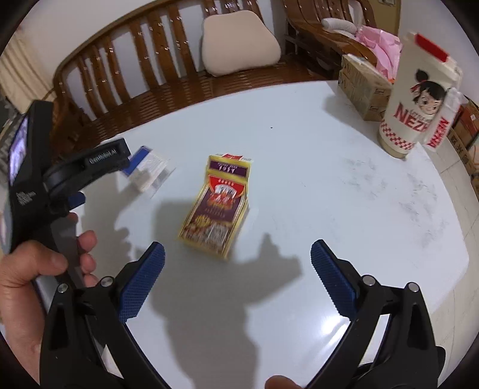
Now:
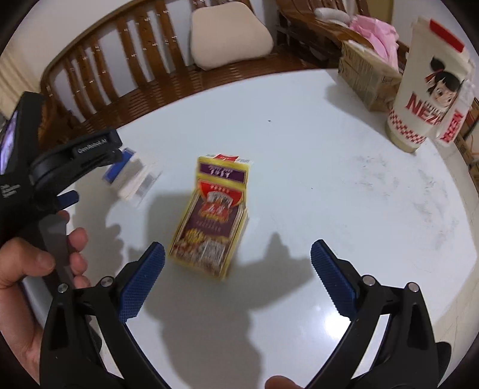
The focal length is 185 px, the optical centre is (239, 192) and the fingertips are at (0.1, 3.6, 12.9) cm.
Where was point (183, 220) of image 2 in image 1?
[193, 207]
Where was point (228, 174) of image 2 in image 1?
[234, 170]
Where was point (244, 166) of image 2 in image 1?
[246, 163]
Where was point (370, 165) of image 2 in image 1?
[359, 168]
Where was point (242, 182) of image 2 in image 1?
[245, 177]
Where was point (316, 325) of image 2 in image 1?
[310, 322]
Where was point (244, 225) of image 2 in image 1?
[245, 214]
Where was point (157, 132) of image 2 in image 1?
[171, 133]
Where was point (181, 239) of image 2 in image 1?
[191, 223]
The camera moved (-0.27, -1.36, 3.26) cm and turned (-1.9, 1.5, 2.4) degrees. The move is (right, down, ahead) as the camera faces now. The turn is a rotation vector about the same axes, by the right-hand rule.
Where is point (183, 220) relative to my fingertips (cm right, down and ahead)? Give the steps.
Same point in image 1: (193, 207)
Lens distortion: small
Corrected for the turn = (193, 207) rotated by (1.9, -1.5, -2.4) degrees = (188, 203)
Parallax in y = 203 − 220 = -17 px
Pixels from centre = 203 − 192 = 11 px
Depth = (focal length × move down − pixels from centre × move ahead) / parallax = (185 × (-1.36) − 11 × 3.26) / (-17) = (-251.6 − 35.86) / (-17) = -287.46 / (-17) = 16.9 cm
Right of the camera ≈ -5.3 cm
Down from the camera ≈ 2.7 cm
From the fingertips = (right, down, depth) − fingertips = (-5.3, 2.7, 16.9) − (0.1, 3.6, 12.9) = (-5.4, -0.9, 4.0) cm
Between the fingers? no
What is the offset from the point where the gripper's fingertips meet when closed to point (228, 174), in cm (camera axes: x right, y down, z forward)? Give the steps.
Same point in image 1: (234, 170)
Lens distortion: small
Corrected for the turn = (234, 170) rotated by (1.9, -1.5, -2.4) degrees = (228, 164)
Parallax in y = 164 − 174 = -10 px
Pixels from centre = 164 − 192 = -28 px
Depth = (focal length × move down − pixels from centre × move ahead) / parallax = (185 × (-1.36) − (-28) × 3.26) / (-10) = (-251.6 − (-91.28)) / (-10) = -160.32 / (-10) = 16.0 cm
Right of the camera = (x − centre x) × depth / focal length = (228 − 239) × 16.0 / 185 = -1.0 cm
Down from the camera = (y − centre y) × depth / focal length = (174 − 192) × 16.0 / 185 = -1.6 cm
From the fingertips = (right, down, depth) − fingertips = (-1.0, -1.6, 16.0) − (0.1, 3.6, 12.9) = (-1.1, -5.2, 3.1) cm
Between the fingers? no
